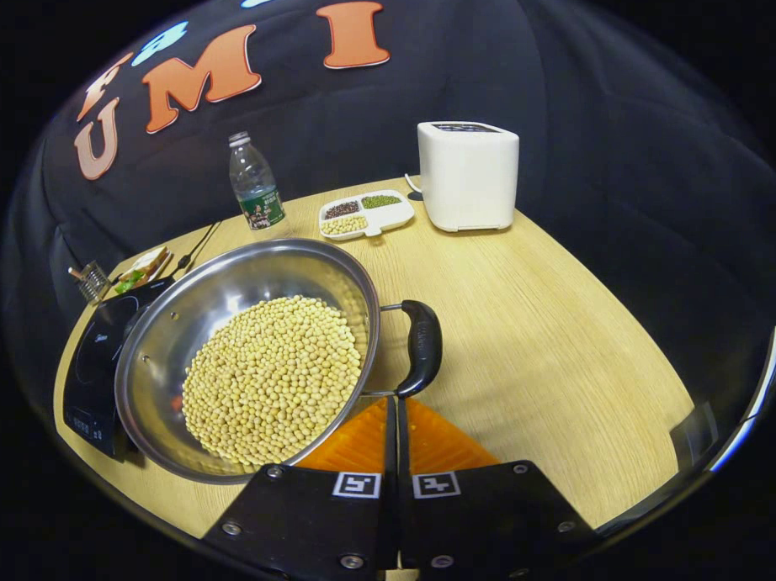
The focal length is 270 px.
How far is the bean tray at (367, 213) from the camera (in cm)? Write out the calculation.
Real size: about 16.0 cm
Edges: (318, 226), (412, 205)
Size in pixels = sqrt((412 - 318)^2 + (226 - 205)^2) = 96 px
Depth = focal length * real size / size in pixels = 270 * 16.0 / 96 = 45.0 cm
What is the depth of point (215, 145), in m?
0.49
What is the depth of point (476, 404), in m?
0.17
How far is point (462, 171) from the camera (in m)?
0.30
